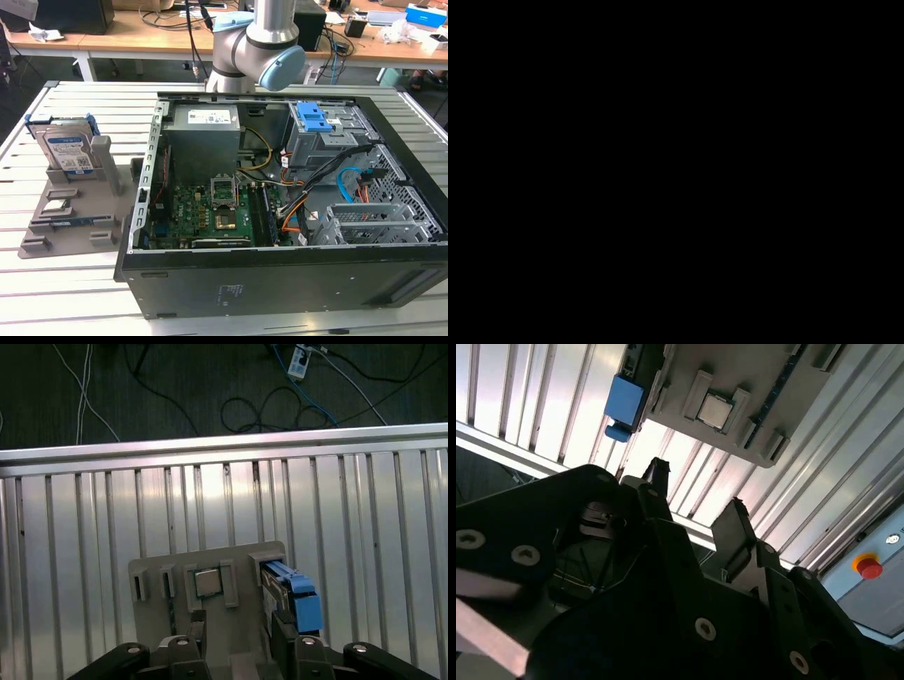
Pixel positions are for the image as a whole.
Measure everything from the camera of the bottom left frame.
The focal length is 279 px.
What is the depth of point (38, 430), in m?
1.207
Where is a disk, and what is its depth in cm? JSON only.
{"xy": [294, 598], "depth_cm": 21.6}
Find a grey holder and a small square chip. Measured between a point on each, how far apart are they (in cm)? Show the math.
Grey holder: at (157, 624), depth ≈ 36.0 cm
Small square chip: at (206, 582), depth ≈ 35.5 cm
Offset in the image plane ≈ 8.5 cm
Depth offset = 36.0 - 35.5 = 0.5 cm
Straight-line distance = √(offset in the image plane² + depth offset²) = √(8.5² + 0.5²) = 8.5 cm
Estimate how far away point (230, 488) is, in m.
0.381
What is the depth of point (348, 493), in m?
0.384
